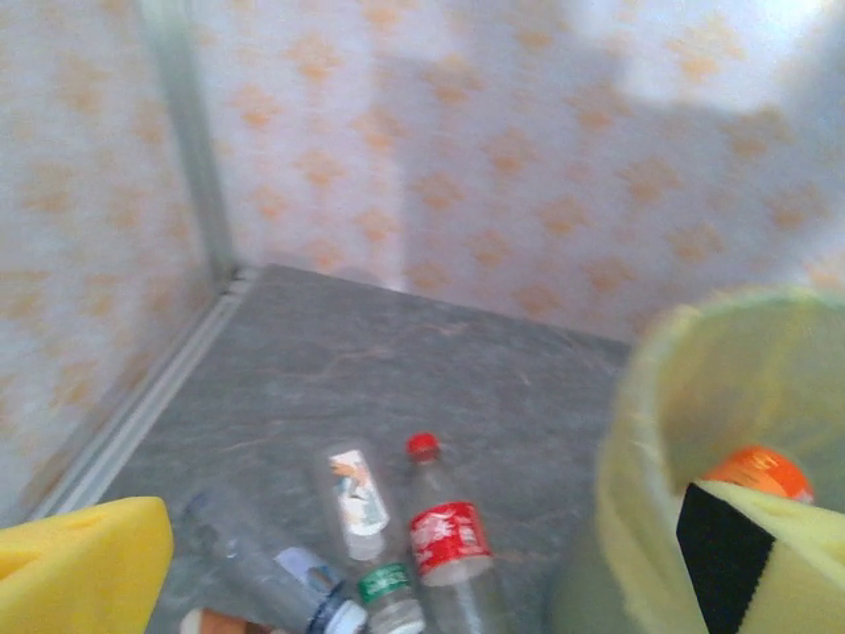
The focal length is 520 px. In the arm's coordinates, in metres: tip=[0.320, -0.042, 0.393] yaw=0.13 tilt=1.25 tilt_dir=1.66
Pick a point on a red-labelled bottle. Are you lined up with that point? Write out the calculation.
Red-labelled bottle: pixel (450, 544)
Spot straight below the gripper: below the image
Offset right in the image ≈ 0.057 m
Offset up in the image ≈ 0.126 m
Image right, in the arm's axes = (cos(yaw), sin(yaw)) = (cos(0.13), sin(0.13)) = (0.992, 0.130)
Image up, in the arm's axes = (-sin(yaw), cos(yaw)) = (-0.130, 0.992)
Move = offset right × image right + offset up × image up = 0.057 × (0.992, 0.130) + 0.126 × (-0.130, 0.992) = (0.040, 0.132) m
Goal = tip + move = (0.320, -0.042) + (0.040, 0.132) = (0.360, 0.090) m
Distance to move = √(0.040² + 0.132²) = 0.138 m
Lined up (within 0.02 m)? 0.138 ≥ 0.02, so no
